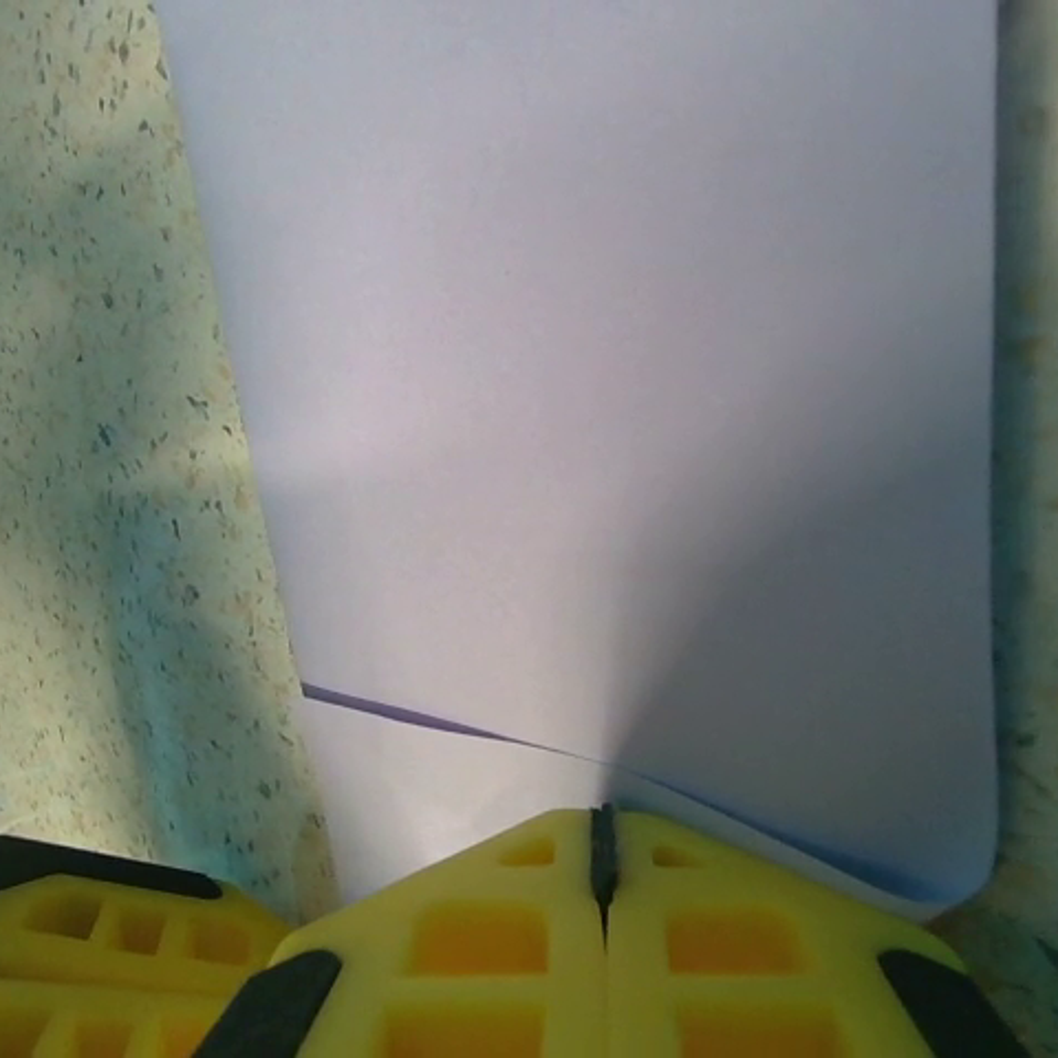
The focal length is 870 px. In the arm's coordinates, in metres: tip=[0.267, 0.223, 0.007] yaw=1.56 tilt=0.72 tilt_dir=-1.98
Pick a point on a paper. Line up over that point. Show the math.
Paper: pixel (605, 292)
Where the gripper would land: (625, 847)
Gap right in the image ≈ -0.002 m
Gap up in the image ≈ 0.059 m
Image right, in the arm's axes = (cos(yaw), sin(yaw)) = (cos(1.56), sin(1.56)) = (0.011, 1.000)
Image up, in the arm's axes = (-sin(yaw), cos(yaw)) = (-1.000, 0.011)
Move = gap right × image right + gap up × image up = -0.002 × (0.011, 1.000) + 0.059 × (-1.000, 0.011) = (-0.059, -0.001) m
Target = tip + move = (0.267, 0.223) + (-0.059, -0.001) = (0.208, 0.222) m
Distance to move = √((-0.059)² + (-0.001)²) = 0.059 m
Already lined up (within 0.02 m)? 0.059 ≥ 0.02, so no
